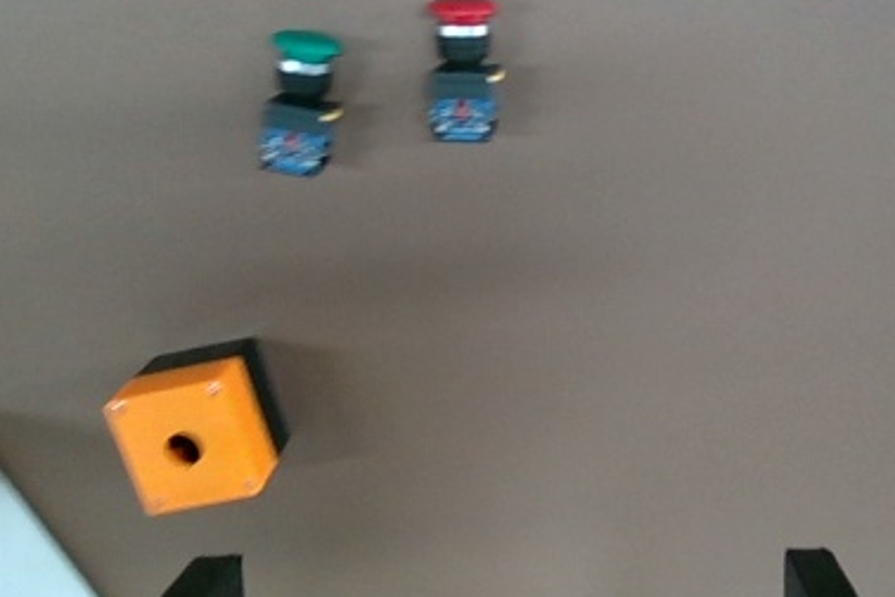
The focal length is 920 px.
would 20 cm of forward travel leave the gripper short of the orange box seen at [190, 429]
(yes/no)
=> Yes.
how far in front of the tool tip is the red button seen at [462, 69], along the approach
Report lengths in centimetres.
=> About 37.1 cm.
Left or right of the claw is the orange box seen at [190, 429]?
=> Left for the orange box seen at [190, 429].
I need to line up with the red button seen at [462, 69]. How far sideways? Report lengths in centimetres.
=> Roughly 5.0 cm left.
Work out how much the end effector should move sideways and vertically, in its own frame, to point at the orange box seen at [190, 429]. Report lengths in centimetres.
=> It's 21.2 cm left and 9.8 cm down.
